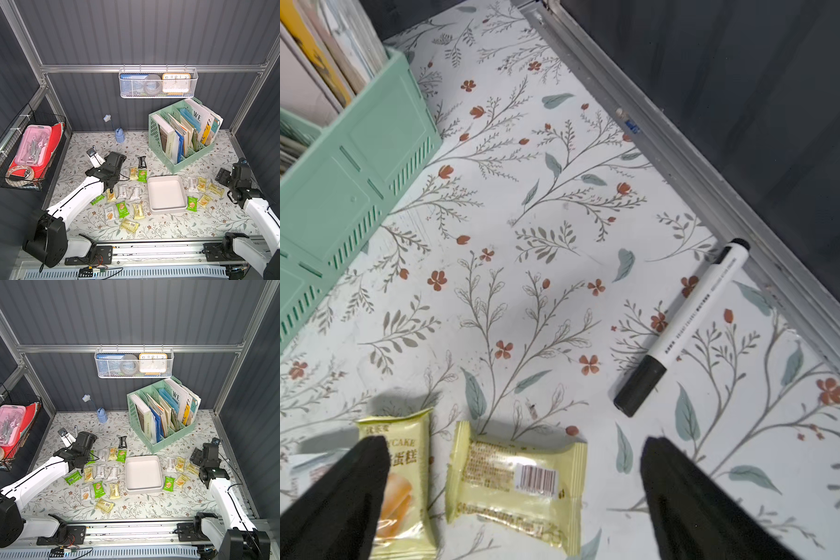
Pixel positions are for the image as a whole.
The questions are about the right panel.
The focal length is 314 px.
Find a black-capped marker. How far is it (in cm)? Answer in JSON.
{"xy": [684, 330], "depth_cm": 20.9}
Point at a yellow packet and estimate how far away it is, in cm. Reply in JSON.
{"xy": [516, 477], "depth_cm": 20.5}
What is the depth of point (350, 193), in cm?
25.1
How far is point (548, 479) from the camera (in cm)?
20.1
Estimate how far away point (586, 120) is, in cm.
30.6
